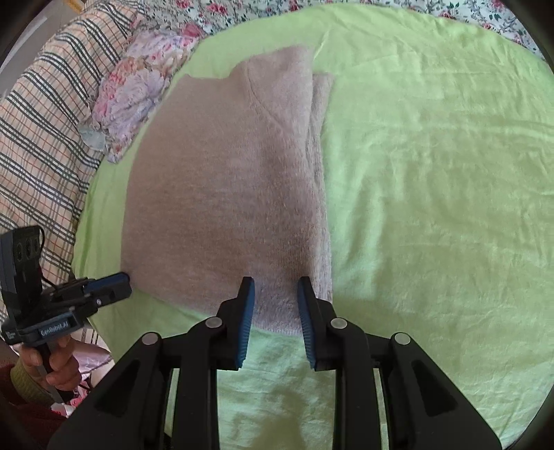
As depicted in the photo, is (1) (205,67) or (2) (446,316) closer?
(2) (446,316)

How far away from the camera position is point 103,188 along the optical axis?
1.239 ft

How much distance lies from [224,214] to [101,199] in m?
0.411

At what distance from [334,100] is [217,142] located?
5.13 inches

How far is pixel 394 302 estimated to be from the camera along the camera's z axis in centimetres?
11.6

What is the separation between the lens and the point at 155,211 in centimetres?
17.1

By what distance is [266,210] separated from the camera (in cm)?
13.8

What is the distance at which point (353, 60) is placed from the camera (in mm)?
187

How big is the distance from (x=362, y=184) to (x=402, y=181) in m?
0.034

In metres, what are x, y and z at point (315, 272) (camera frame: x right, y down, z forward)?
(0.025, 0.027, 0.127)

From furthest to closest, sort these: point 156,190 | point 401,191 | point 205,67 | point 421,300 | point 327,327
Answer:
point 205,67 > point 156,190 > point 401,191 > point 421,300 > point 327,327

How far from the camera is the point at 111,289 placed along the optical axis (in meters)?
0.154

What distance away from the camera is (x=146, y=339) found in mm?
64

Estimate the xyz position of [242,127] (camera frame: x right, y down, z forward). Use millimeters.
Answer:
(-25, -81, 155)

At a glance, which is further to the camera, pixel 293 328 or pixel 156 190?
pixel 156 190

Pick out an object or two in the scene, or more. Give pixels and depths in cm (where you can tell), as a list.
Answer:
- plaid blanket [38, 132]
- green sheet [433, 173]: 13.3 cm

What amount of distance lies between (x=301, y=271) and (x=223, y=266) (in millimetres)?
55

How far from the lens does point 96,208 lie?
35.6 cm
